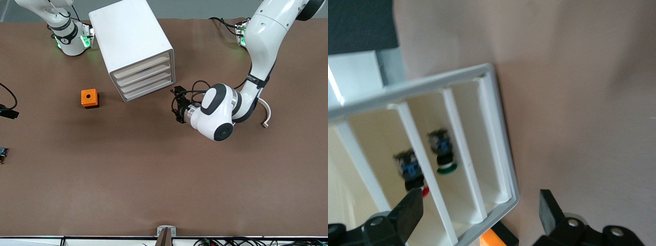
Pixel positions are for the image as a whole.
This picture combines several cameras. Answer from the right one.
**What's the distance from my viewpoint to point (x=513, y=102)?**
about 33.0 cm

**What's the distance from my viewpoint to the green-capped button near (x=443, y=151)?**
about 34.9 cm

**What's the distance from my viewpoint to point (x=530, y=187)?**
about 37.3 cm

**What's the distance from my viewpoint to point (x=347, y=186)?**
about 48.6 cm

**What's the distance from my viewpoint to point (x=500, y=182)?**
about 40.4 cm

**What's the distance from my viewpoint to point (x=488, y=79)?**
about 32.6 cm

